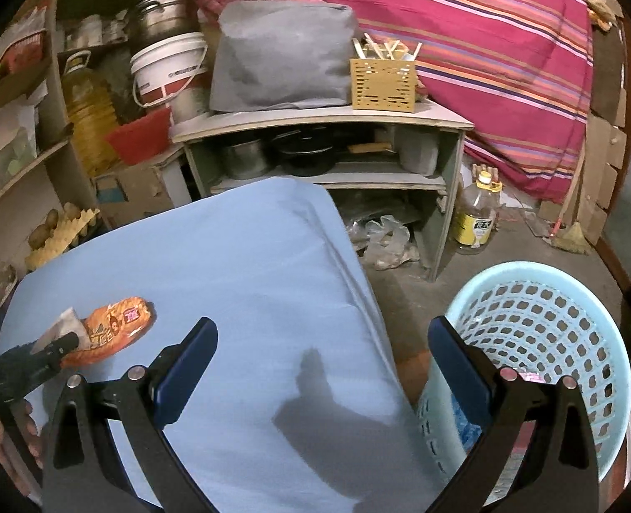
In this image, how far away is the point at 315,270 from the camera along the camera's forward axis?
252 millimetres

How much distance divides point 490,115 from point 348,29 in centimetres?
67.0

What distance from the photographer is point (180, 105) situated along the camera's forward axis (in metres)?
0.683

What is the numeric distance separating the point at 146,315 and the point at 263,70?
65.2cm

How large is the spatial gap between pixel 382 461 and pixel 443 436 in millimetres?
42

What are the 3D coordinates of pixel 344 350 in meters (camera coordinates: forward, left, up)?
(0.186, -0.022, -0.072)

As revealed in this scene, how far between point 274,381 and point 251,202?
0.264 m

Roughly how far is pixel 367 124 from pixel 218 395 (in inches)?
31.50

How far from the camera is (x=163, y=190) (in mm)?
556

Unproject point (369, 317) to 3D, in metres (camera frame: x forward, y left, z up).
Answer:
(0.221, -0.048, -0.054)

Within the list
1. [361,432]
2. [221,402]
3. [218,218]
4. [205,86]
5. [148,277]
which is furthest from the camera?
[205,86]

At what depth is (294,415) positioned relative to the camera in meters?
0.152

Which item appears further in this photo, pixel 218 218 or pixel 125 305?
pixel 218 218

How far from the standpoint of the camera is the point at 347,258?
1.012 feet

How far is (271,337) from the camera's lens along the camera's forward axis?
202mm

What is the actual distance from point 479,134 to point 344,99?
2.079 feet

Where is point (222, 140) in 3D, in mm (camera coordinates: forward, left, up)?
(707, 293, 361)

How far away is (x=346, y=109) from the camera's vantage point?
1.843ft

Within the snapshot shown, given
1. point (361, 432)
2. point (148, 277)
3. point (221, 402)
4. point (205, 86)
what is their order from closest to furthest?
point (361, 432), point (221, 402), point (148, 277), point (205, 86)

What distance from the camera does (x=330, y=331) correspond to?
0.656 ft

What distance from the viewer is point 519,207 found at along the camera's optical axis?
3.578 feet

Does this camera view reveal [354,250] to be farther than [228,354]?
Yes
